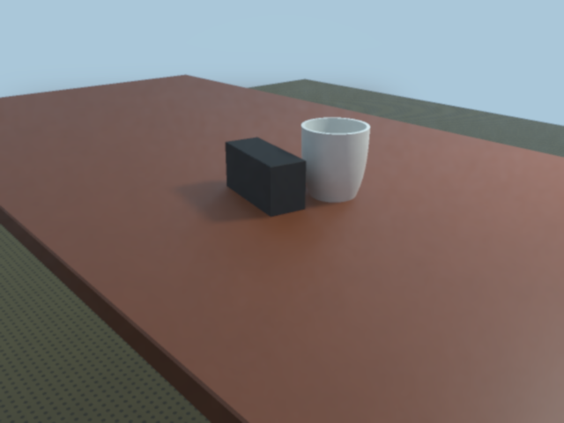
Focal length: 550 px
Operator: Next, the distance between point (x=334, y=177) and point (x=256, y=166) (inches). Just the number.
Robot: 3.8
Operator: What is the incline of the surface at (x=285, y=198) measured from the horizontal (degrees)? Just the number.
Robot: 90
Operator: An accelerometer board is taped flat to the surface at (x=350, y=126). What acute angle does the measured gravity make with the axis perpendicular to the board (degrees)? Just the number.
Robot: 90
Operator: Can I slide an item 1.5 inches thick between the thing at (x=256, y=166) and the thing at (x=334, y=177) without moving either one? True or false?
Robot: false
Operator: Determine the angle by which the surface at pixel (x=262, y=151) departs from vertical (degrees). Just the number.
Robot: 90
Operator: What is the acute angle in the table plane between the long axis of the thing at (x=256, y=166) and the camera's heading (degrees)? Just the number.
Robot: 31
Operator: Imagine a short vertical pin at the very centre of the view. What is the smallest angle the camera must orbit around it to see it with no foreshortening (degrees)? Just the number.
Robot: 23
